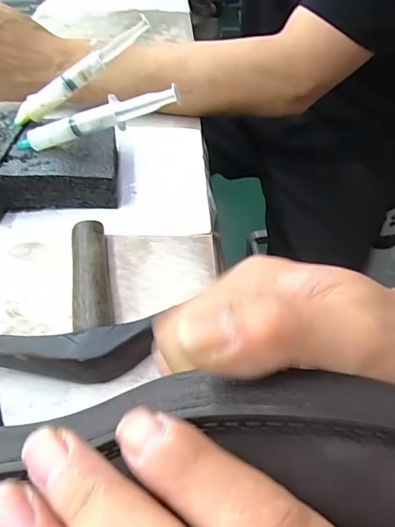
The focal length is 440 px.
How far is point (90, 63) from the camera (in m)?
0.390
